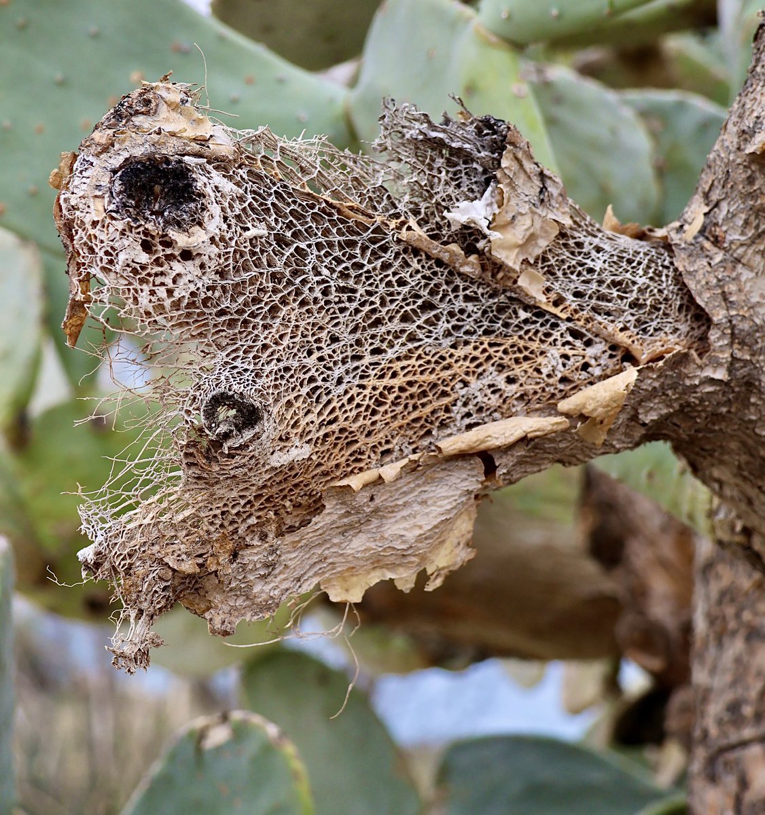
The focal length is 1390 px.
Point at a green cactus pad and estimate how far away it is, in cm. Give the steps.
Position in the image: (598, 145)
Edge pixels: (547, 66), (647, 221)
Apparent size = √((647 - 547)² + (221 - 66)²) = 184 px
True size ≈ 11.0 cm
Distance = focal length × true size / apparent size = 1390 × 11.0 / 184 = 83.1 cm
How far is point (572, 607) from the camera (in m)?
1.12
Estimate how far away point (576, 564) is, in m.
1.09
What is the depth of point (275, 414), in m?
0.43
